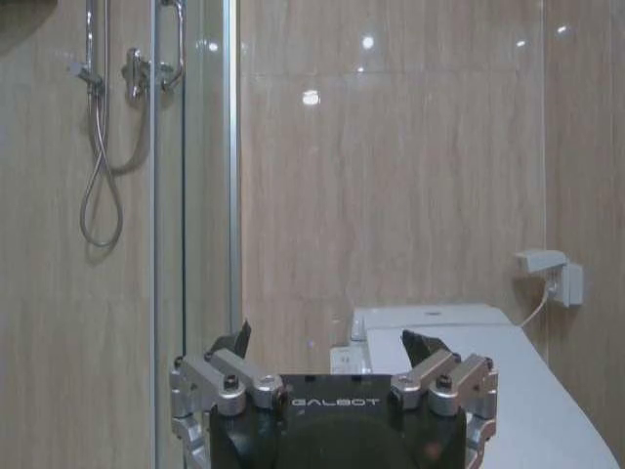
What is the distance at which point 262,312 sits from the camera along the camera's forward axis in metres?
1.073

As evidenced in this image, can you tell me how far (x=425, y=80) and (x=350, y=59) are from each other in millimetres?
272

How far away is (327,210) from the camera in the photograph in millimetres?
1099

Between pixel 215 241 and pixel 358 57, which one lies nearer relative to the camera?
pixel 215 241

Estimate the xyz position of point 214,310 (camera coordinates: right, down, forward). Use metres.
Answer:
(-0.314, 0.166, 0.993)

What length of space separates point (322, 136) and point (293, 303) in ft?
1.472

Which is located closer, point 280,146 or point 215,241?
point 215,241

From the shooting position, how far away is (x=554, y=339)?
108.2cm

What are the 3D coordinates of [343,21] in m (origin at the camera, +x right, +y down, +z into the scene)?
(0.103, -0.589, 1.135)

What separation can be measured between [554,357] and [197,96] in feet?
4.241

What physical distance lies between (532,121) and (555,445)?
861mm

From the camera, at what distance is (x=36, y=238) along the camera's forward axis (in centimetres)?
113.4

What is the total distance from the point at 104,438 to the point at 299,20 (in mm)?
1279

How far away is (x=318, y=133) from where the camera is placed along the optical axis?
44.12 inches

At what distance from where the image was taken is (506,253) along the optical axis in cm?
104.5

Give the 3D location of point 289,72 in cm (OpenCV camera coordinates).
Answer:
(-9.0, -44.9, 113.7)

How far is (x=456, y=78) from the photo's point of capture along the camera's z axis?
110.7cm

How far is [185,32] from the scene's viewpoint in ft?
2.465

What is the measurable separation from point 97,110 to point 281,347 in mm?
919

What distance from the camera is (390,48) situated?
1.124 metres
